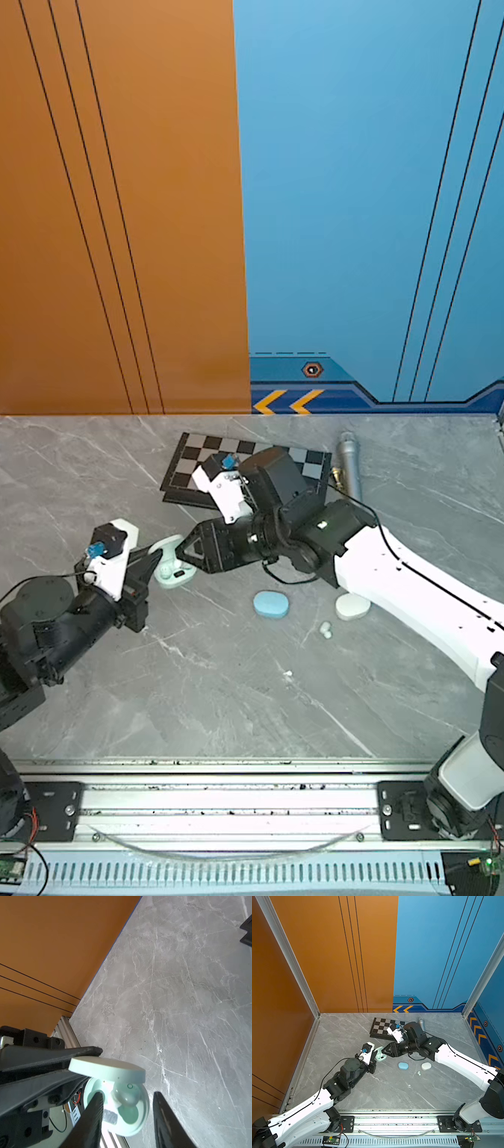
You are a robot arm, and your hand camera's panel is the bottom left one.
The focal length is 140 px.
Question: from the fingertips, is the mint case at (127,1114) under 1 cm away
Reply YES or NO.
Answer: NO

